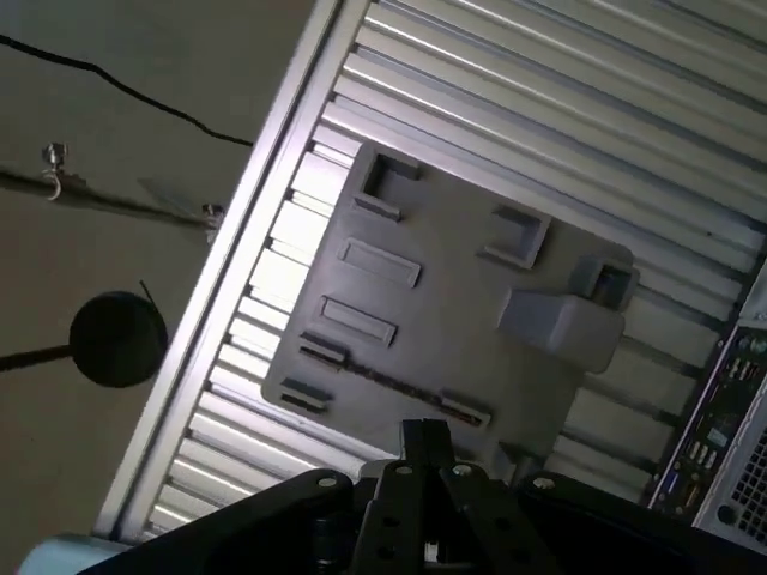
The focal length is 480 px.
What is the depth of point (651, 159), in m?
0.35
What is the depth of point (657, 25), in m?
0.34
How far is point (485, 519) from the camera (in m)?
0.09
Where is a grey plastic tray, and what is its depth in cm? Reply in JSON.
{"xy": [424, 252], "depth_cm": 34.6}
